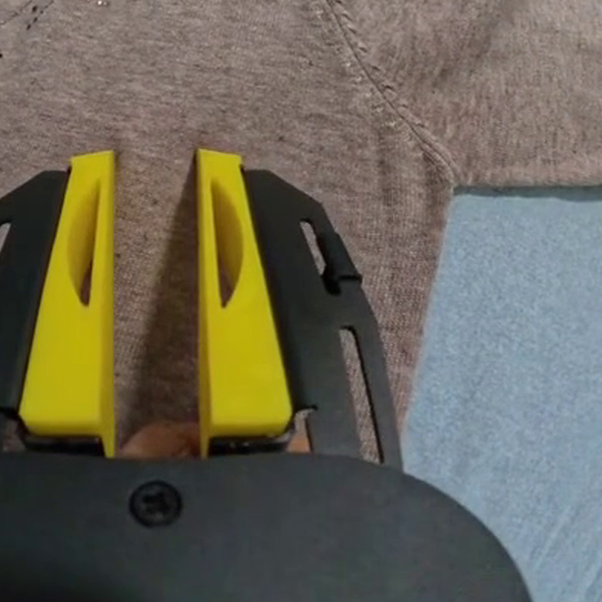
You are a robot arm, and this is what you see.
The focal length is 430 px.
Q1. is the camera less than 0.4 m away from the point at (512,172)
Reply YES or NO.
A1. YES

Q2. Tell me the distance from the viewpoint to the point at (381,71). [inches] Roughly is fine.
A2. 6

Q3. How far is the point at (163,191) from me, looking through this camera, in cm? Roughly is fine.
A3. 14

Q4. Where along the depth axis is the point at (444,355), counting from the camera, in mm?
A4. 156

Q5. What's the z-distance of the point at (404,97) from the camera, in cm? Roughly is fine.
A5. 16

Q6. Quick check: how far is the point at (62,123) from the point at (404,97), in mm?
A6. 139

